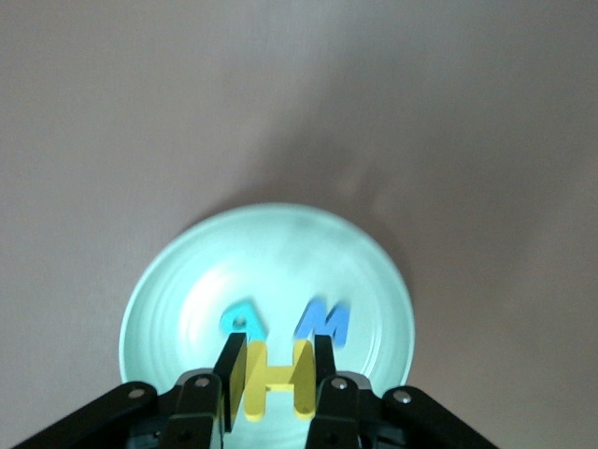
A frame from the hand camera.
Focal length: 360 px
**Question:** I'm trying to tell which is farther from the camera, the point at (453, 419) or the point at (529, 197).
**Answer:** point at (529, 197)

